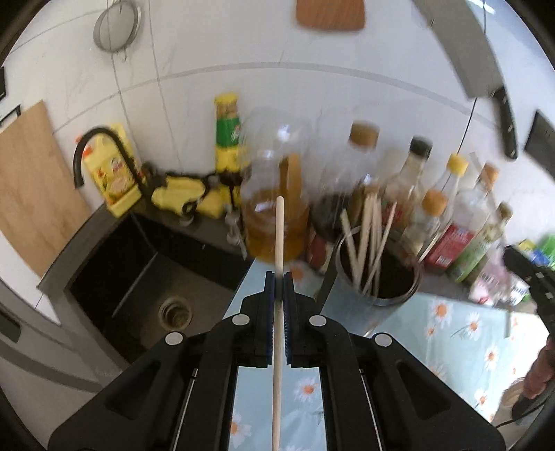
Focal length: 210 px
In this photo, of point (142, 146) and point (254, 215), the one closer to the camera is point (254, 215).
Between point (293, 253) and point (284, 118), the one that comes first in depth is point (284, 118).
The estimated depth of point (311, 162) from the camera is 38 centimeters.
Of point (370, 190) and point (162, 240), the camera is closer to point (370, 190).
